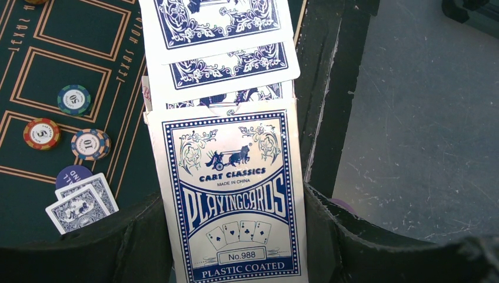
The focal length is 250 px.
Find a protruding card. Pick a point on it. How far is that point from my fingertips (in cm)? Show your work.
Where the fingertips would meet: at (239, 185), depth ≈ 14.8 cm
Protruding card: at (195, 29), depth ≈ 10.7 cm
Ahead = object depth - fingertip depth = 10.7 - 14.8 = -4.1 cm
Right of the fingertips ≈ -1.7 cm
Down from the fingertips ≈ -7.3 cm
Total distance = √(ahead² + right² + down²) = √((-4.1)² + (-1.7)² + (-7.3)²) = 8.5 cm
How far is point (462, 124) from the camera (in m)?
0.443
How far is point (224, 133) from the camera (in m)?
0.110
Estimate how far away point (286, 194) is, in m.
0.116
